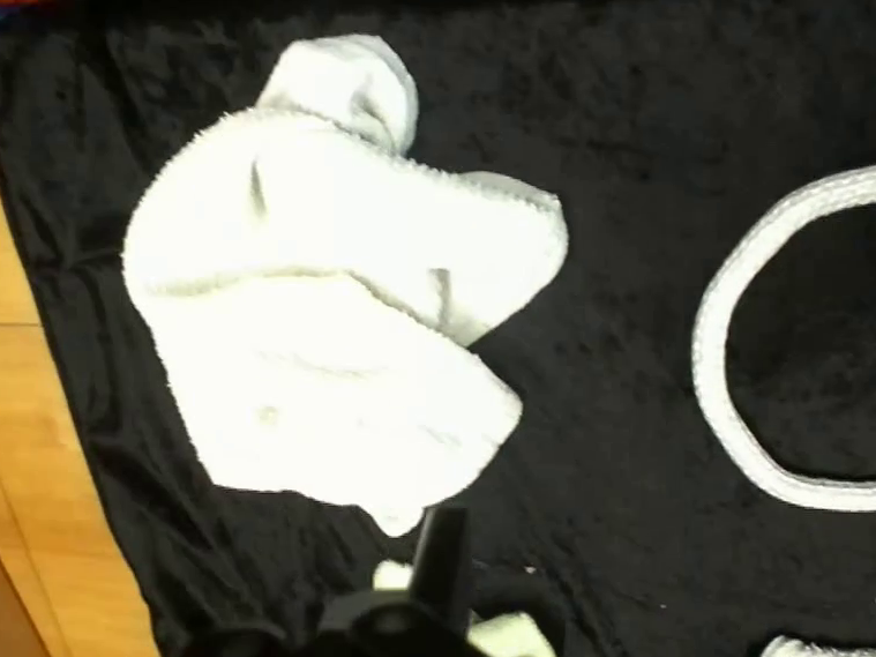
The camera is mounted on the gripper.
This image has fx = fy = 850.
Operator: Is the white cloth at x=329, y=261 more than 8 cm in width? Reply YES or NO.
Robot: YES
